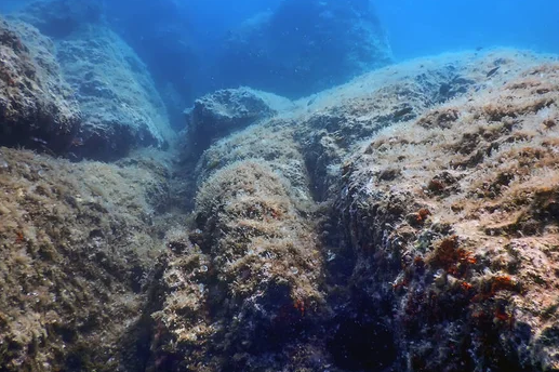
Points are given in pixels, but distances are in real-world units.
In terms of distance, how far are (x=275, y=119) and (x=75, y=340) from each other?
30.0 ft

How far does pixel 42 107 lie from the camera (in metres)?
6.94

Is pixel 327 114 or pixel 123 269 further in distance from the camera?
pixel 327 114

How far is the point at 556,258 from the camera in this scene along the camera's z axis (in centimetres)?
210

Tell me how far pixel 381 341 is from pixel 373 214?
1.42 metres

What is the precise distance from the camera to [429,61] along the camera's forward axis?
17545 millimetres

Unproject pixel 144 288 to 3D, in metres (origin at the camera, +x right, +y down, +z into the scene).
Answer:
(-2.44, 1.84, 6.06)

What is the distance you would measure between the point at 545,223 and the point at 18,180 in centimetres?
689

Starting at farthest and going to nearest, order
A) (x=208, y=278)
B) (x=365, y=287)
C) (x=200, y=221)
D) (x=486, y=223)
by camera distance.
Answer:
1. (x=200, y=221)
2. (x=208, y=278)
3. (x=365, y=287)
4. (x=486, y=223)

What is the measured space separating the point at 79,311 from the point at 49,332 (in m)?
0.63

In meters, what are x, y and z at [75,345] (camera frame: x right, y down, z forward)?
(-3.11, 2.43, 5.10)

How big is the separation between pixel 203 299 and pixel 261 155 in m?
5.05

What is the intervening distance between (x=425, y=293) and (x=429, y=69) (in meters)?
12.9

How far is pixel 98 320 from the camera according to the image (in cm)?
559

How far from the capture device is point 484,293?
223 cm

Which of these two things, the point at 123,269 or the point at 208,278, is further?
the point at 123,269

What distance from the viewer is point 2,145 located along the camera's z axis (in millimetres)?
5994

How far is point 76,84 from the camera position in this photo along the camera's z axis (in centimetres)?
1525

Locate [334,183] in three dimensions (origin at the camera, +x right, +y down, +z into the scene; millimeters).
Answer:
(1087, -50, 6690)

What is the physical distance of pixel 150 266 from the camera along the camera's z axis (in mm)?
6782

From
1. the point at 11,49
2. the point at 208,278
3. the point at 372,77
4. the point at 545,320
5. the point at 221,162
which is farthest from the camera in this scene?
the point at 372,77

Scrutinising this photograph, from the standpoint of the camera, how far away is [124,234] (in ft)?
23.2

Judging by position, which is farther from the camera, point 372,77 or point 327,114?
point 372,77
